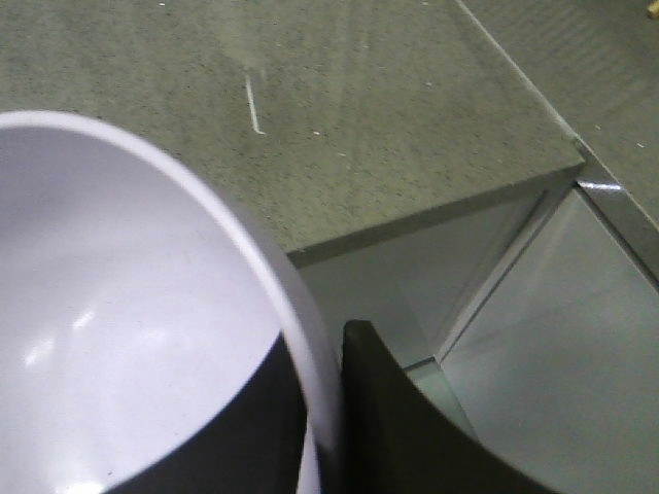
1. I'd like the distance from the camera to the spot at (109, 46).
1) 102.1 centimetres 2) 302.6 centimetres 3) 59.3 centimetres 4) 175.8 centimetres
3
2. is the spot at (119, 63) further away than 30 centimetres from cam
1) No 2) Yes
2
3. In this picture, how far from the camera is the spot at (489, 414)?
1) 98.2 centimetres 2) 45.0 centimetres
1
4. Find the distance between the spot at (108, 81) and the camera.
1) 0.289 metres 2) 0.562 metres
2
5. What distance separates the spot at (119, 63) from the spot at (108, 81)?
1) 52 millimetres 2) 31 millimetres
2
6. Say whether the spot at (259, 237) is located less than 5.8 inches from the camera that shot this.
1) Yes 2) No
1
